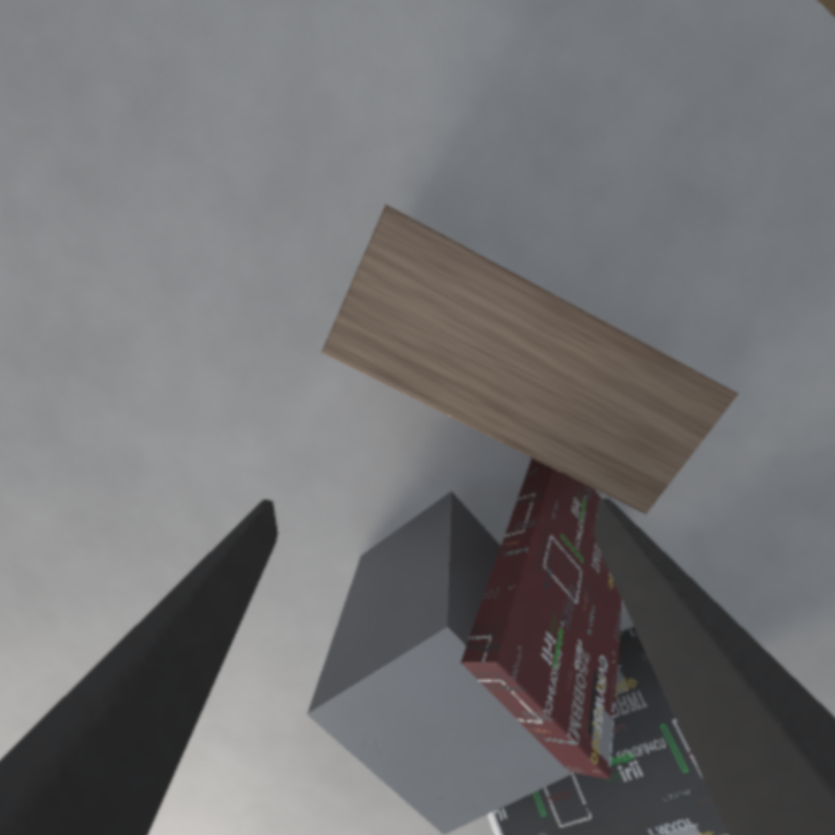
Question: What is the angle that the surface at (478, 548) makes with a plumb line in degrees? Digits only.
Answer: 0

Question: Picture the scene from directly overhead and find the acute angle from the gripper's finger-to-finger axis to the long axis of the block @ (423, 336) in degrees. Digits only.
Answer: 27

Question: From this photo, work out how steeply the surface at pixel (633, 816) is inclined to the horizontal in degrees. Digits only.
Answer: 18

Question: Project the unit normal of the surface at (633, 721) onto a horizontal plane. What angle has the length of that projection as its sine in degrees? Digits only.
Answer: 59

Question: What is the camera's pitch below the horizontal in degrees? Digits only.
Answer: 69

